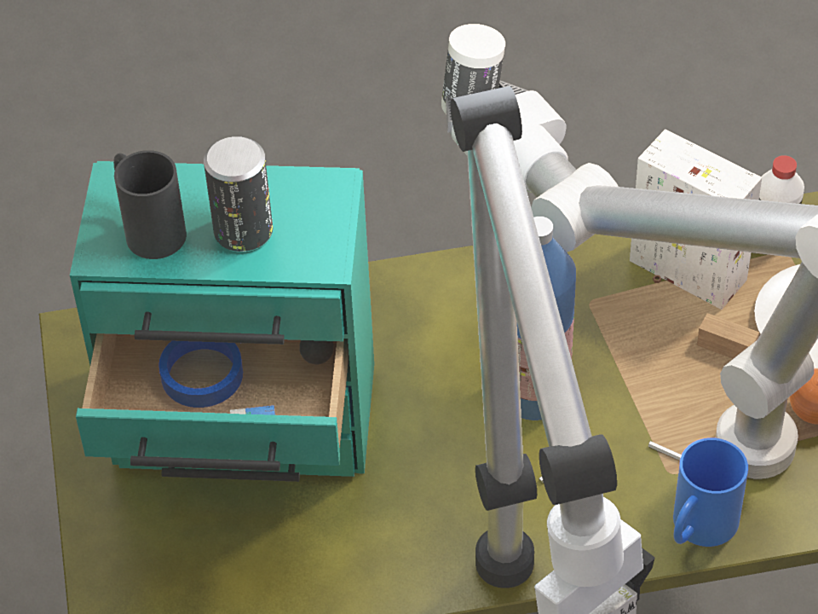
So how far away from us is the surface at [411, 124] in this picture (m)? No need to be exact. 3.8 meters
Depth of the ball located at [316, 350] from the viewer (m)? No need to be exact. 2.5 meters
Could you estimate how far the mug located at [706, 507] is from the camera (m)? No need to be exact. 2.5 meters
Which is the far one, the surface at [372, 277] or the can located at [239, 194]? the surface at [372, 277]
